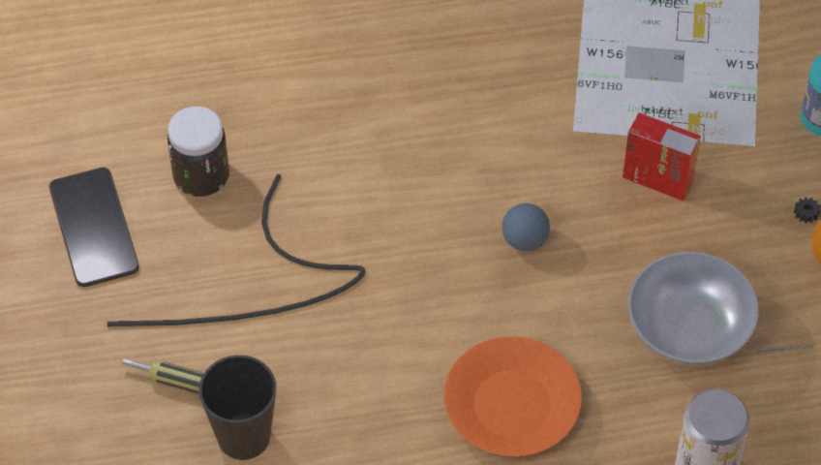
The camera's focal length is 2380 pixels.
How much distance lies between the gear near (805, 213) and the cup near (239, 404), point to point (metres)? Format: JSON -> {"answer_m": 0.67}
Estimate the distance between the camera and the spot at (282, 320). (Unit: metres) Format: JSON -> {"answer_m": 2.62}
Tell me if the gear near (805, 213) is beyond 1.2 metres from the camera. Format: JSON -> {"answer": true}
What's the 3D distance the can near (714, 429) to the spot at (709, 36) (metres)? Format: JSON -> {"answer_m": 0.61}
